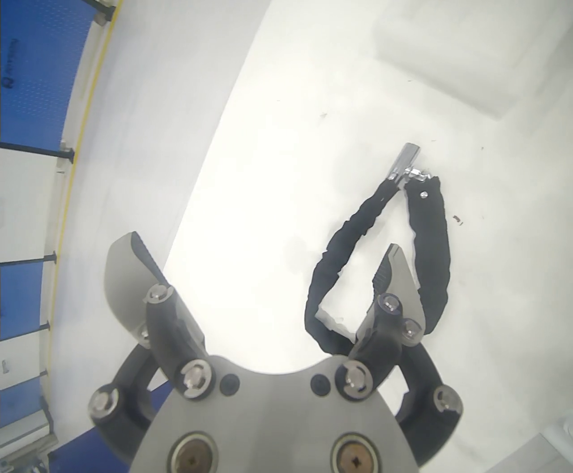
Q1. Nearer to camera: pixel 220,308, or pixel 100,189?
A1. pixel 220,308

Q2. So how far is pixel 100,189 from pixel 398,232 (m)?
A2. 2.51

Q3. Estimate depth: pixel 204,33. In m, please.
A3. 1.24

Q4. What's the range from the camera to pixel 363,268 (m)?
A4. 0.28

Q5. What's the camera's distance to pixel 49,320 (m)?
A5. 3.03

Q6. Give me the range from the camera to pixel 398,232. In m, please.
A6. 0.26

